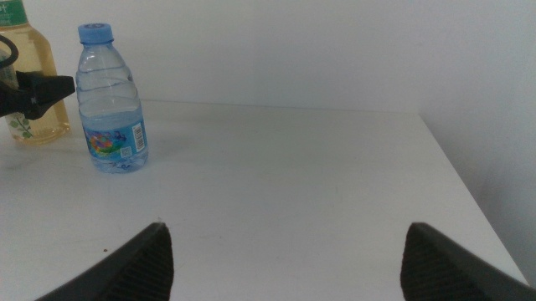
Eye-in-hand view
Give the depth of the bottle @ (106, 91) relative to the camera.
I'd estimate 39.9 cm.
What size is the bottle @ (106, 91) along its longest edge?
around 16.4 cm
